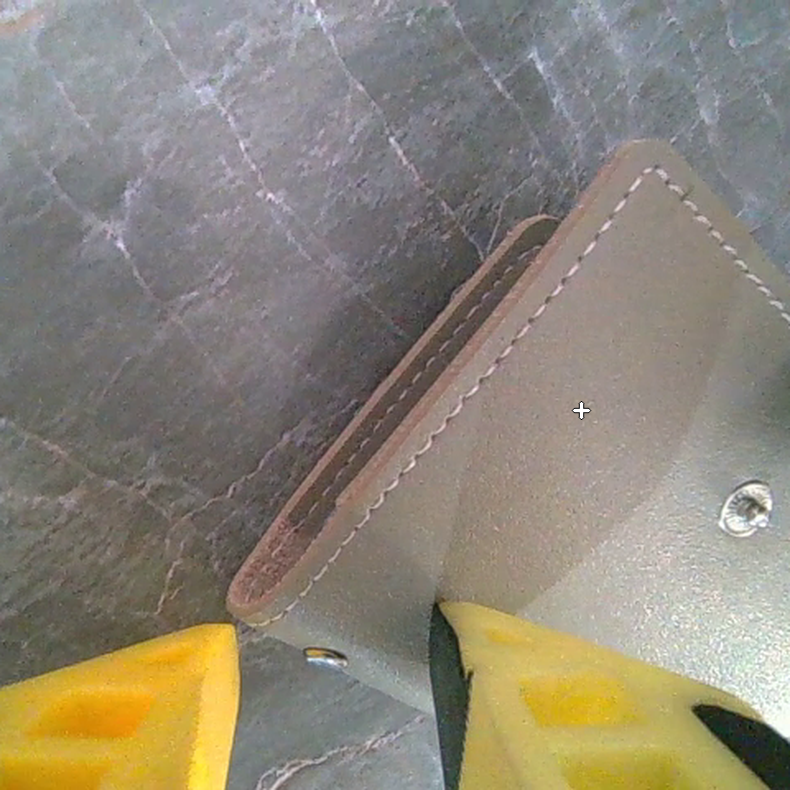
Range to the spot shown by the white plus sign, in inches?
3
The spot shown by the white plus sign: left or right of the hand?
right
